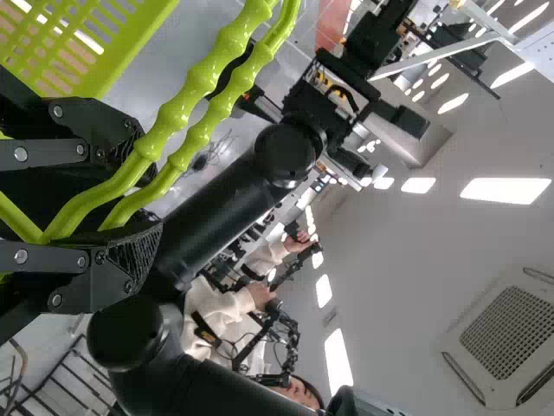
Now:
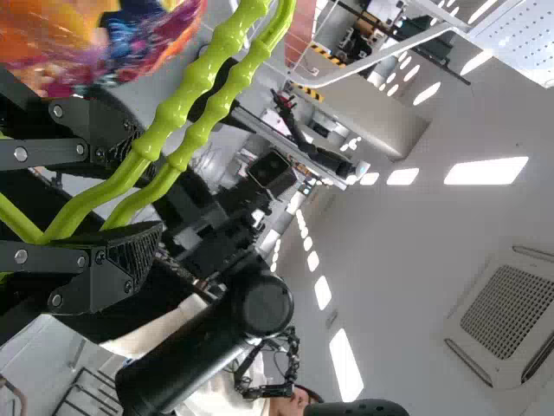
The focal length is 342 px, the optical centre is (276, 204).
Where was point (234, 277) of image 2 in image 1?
moved
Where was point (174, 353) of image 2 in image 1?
moved
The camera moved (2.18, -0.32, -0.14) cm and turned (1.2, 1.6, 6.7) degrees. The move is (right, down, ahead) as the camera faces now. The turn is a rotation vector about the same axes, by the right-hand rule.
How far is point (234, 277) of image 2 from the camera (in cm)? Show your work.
Same point in image 1: it moved, so can't triangulate
Estimated depth ≈ 36.8 cm
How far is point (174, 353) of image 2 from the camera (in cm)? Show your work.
Same point in image 1: it moved, so can't triangulate
Estimated depth ≈ 37.7 cm
